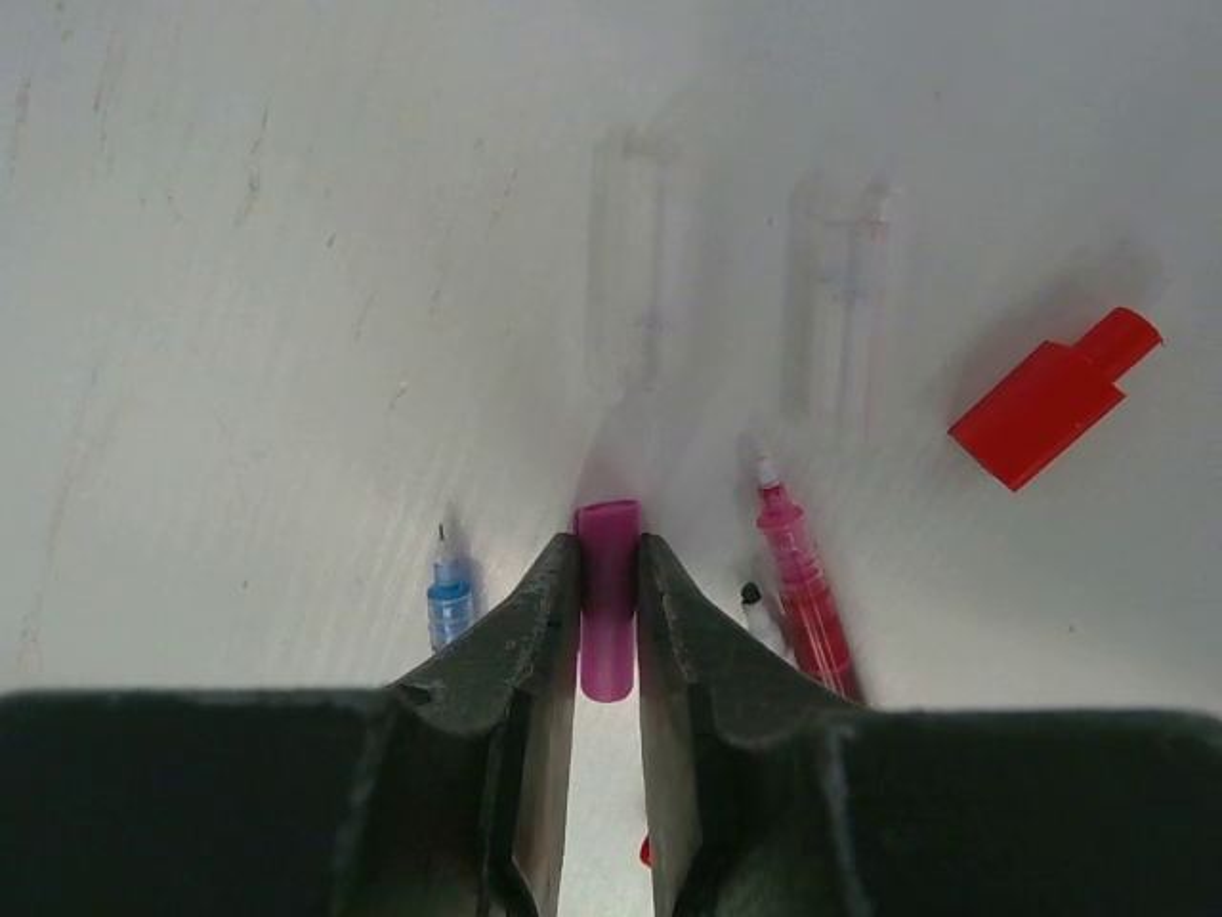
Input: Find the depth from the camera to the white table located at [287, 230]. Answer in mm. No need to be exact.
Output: The range from the camera to the white table is 142 millimetres.
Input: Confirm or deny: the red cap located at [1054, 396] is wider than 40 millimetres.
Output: Nope
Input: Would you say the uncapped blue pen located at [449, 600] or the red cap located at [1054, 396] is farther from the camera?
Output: Given the uncapped blue pen located at [449, 600] and the red cap located at [1054, 396], the farther one from the lens is the uncapped blue pen.
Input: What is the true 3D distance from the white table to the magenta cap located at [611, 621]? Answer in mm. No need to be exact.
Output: Measured point to point, the white table and the magenta cap located at [611, 621] are 98 millimetres apart.
